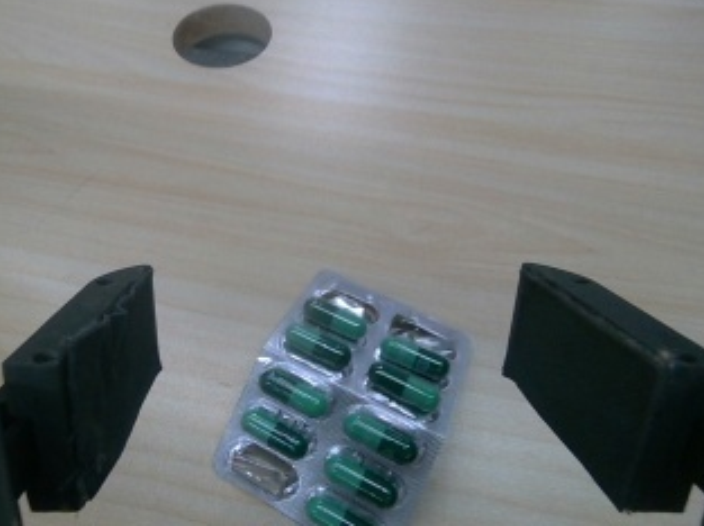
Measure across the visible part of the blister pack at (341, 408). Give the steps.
True span ≈ 5.8 cm
Edges: (252, 369), (437, 451)
Apparent span = √((437 - 252)² + (451 - 369)²) = 202 px
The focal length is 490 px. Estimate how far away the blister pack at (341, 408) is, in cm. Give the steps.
Depth = focal length × true span / apparent span = 490 × 5.8 / 202 = 14.1 cm
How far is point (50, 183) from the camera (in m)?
0.20
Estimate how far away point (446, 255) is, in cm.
18.2
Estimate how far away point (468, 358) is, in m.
0.16
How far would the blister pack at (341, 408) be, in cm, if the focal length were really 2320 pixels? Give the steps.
Depth = focal length × true span / apparent span = 2320 × 5.8 / 202 = 66.6 cm
